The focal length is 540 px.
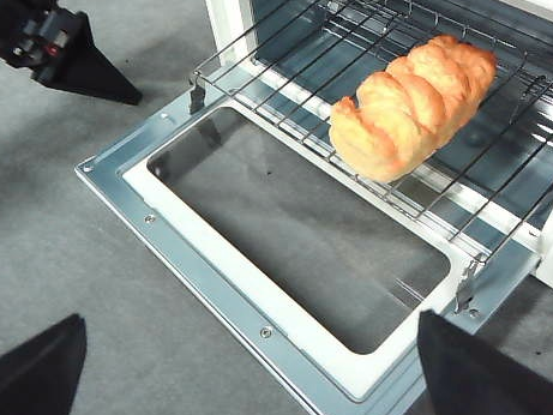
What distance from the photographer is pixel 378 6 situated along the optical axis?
47.2 cm

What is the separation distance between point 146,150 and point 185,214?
0.076 metres

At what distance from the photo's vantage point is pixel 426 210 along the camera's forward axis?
361 mm

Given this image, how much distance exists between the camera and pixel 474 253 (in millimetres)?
347

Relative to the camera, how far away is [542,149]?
1.320 feet

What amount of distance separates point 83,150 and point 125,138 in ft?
0.231

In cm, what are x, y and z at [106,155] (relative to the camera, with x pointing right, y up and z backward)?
(-13.5, 4.1, -42.1)

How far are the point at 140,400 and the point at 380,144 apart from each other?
21.9 centimetres

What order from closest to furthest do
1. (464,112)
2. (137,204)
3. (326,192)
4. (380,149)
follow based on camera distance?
(380,149), (464,112), (137,204), (326,192)

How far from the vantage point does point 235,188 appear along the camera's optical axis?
1.439ft

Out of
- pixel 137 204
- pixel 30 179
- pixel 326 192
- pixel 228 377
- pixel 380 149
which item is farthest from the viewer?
pixel 30 179

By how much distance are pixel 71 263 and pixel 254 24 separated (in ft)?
0.779

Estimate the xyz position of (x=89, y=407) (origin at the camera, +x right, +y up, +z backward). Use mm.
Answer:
(-120, -128, -345)

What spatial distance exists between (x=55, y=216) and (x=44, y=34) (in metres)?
0.144

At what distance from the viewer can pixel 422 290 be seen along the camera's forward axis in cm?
37.5

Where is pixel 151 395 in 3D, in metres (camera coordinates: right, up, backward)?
(-0.080, -0.121, -0.347)

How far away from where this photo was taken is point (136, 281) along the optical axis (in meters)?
0.397

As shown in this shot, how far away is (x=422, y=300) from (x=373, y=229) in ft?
0.207

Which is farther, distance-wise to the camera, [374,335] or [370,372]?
[374,335]

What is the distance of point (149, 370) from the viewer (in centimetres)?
35.7

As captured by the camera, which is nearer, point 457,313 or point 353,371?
point 353,371

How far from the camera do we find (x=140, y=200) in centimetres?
39.4

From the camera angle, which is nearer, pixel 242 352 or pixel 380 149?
pixel 380 149
